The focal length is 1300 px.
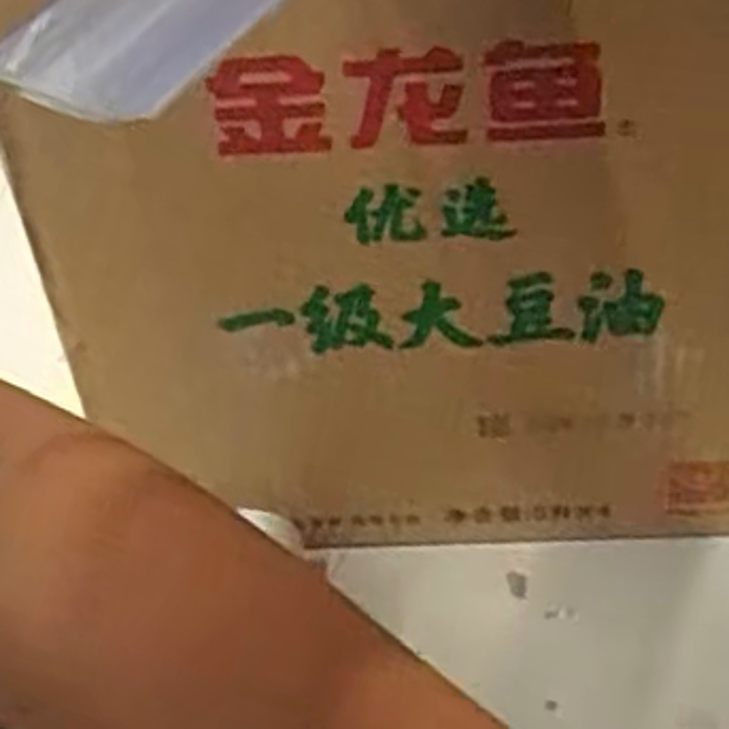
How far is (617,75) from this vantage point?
1.470 feet

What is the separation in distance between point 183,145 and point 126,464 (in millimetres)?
178

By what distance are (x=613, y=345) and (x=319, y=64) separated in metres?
0.18

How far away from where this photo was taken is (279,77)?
0.45m

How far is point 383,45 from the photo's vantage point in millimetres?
445

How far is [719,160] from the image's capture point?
0.47 metres

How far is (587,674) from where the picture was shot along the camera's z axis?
0.59 metres

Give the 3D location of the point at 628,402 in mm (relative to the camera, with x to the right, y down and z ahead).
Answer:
(113, 16, 565)

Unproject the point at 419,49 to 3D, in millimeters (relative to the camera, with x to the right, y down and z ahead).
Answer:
(19, -110, 445)

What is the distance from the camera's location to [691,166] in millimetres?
476

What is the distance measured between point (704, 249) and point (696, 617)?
0.19 m

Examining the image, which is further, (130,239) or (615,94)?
(130,239)

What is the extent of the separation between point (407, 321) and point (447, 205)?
6.3 cm

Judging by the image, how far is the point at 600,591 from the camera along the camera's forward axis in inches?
24.19

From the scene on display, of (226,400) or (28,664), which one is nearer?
(28,664)

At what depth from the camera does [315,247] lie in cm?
51.3

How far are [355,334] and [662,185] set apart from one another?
140 millimetres

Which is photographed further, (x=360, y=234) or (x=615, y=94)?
(x=360, y=234)

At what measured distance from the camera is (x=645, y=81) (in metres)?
0.45

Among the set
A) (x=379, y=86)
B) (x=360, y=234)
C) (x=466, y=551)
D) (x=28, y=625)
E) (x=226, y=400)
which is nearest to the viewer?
(x=28, y=625)

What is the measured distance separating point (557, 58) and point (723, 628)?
11.25 inches

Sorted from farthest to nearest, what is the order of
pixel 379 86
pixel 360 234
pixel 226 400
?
pixel 226 400 > pixel 360 234 > pixel 379 86

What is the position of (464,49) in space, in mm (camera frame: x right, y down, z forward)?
(35, -110, 445)
